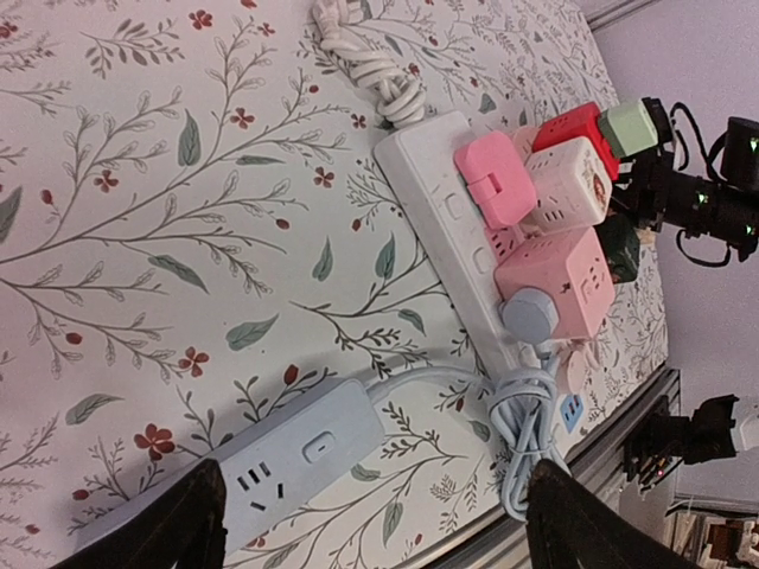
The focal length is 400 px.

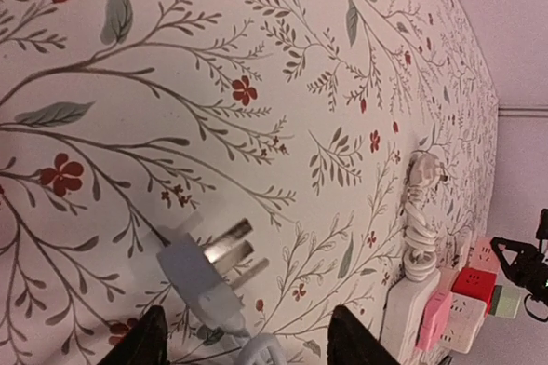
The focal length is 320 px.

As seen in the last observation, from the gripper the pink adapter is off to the right.
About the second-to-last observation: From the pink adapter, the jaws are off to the left as seen in the photo.
